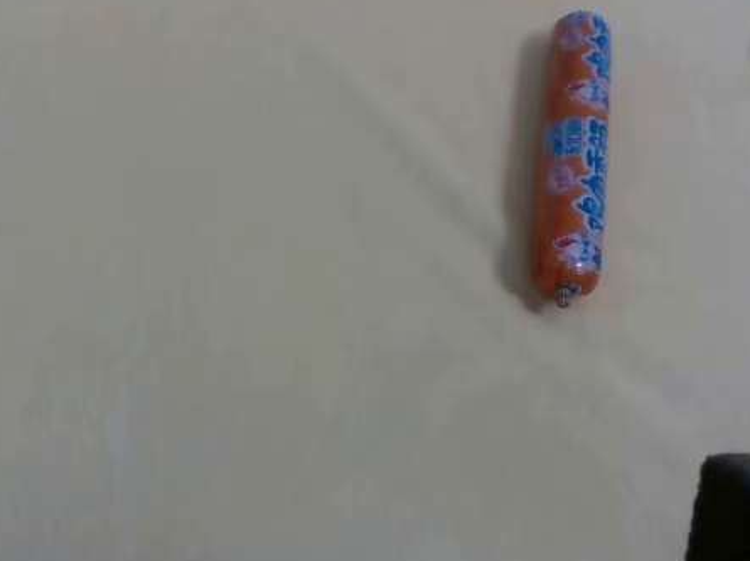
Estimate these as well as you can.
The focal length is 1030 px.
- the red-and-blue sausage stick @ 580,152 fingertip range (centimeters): 35.8
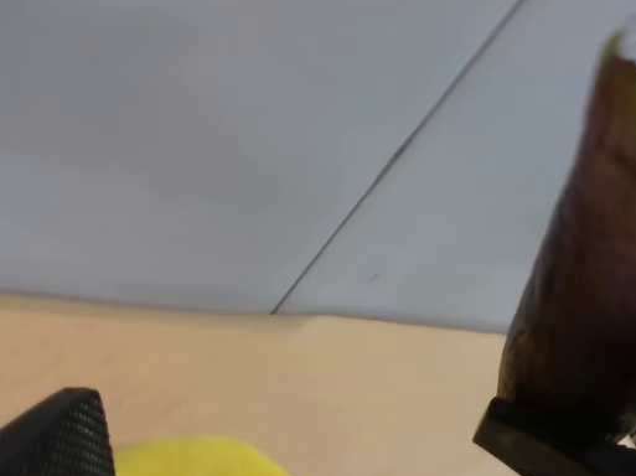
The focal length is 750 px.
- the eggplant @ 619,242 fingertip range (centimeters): 6.7
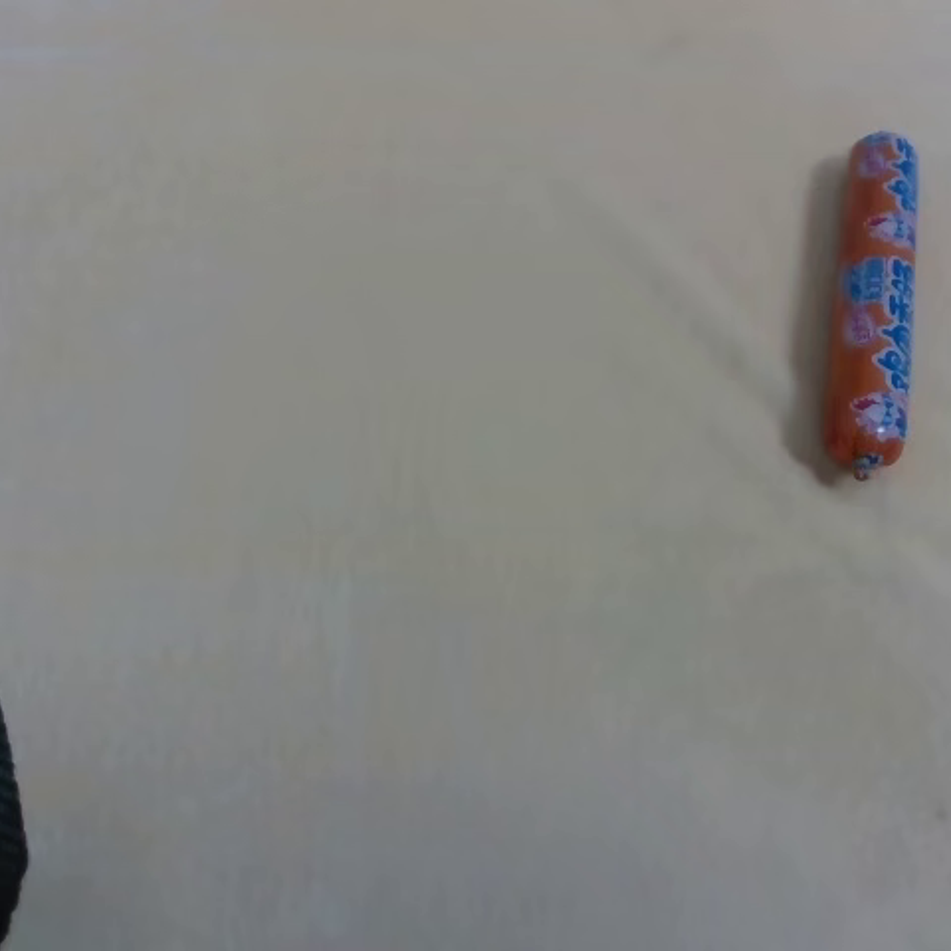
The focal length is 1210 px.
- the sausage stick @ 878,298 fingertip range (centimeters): 35.8
